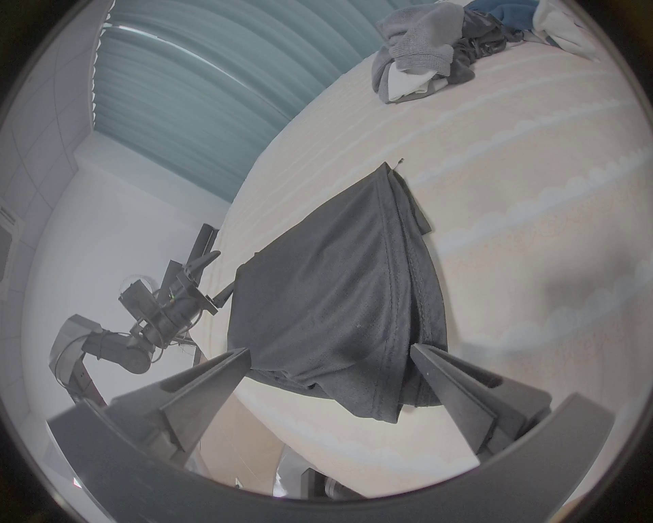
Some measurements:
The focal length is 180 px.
Operator: the depth at pixel (213, 175), in cm? Don't use digits.
Robot: One hundred eighty-nine centimetres
Operator: the depth at pixel (479, 353), in cm? Don't use digits.
Robot: Eight centimetres
Operator: the depth at pixel (228, 135), in cm? Don't use digits.
Robot: One hundred forty centimetres
Operator: the depth at pixel (235, 294), in cm? Don't use digits.
Robot: Thirty centimetres
Operator: the depth at pixel (287, 172), in cm? Don't use digits.
Robot: Forty-five centimetres
Operator: the depth at pixel (354, 233), in cm? Don't use digits.
Robot: Sixteen centimetres
Operator: Please verify whether the lens is less than 5.5 centimetres from pixel (385, 387). Answer yes or no.
Robot: No
Operator: Estimate how far pixel (354, 233) lies from pixel (479, 353) in the physical scene. (Unit: cm) Don't use digits.
Robot: Thirteen centimetres
